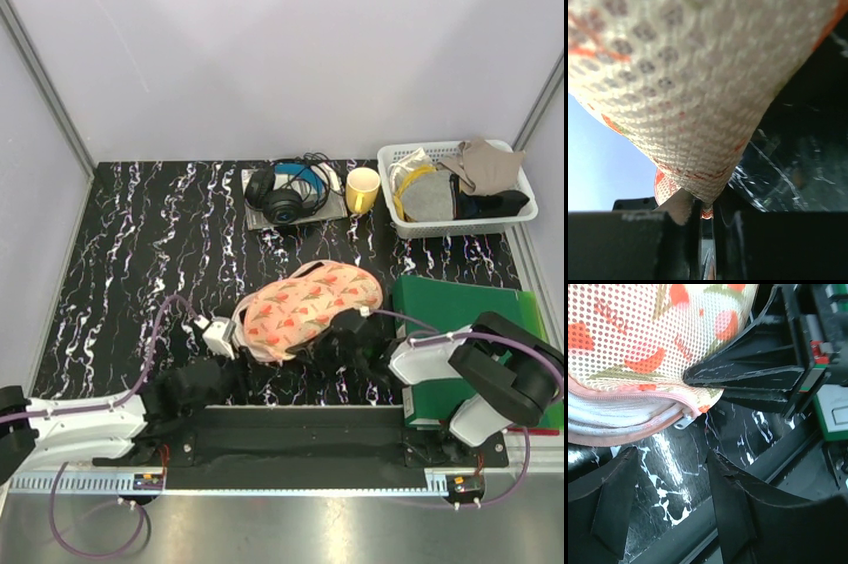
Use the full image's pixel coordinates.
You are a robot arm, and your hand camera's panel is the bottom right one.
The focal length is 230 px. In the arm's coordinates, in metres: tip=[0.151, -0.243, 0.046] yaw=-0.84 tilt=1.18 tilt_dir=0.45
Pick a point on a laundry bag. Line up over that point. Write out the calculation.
Laundry bag: pixel (634, 342)
Where the gripper would land: (646, 459)
Gap right in the picture ≈ -0.034 m
Gap up in the picture ≈ 0.067 m
Picture right, in the arm's axes = (cos(yaw), sin(yaw)) = (cos(-0.84), sin(-0.84)) = (0.667, -0.745)
Picture up, in the arm's axes = (-sin(yaw), cos(yaw)) = (0.745, 0.667)
Move = gap right × picture right + gap up × picture up = -0.034 × (0.667, -0.745) + 0.067 × (0.745, 0.667) = (0.027, 0.070) m
Goal = tip + move = (0.151, -0.243) + (0.027, 0.070) = (0.178, -0.173) m
Distance to move = √(0.027² + 0.070²) = 0.075 m
Already lined up (within 0.02 m)? 0.075 ≥ 0.02, so no
